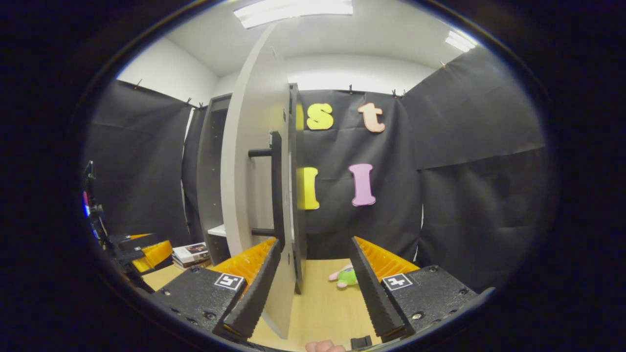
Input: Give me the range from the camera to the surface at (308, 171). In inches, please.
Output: 37.7in
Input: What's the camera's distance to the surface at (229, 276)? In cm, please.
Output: 6.4cm
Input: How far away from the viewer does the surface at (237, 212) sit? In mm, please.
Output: 124mm
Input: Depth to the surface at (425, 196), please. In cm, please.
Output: 83.2cm
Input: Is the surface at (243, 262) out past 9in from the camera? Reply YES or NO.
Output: NO
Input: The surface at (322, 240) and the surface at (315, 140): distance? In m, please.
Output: 0.725m
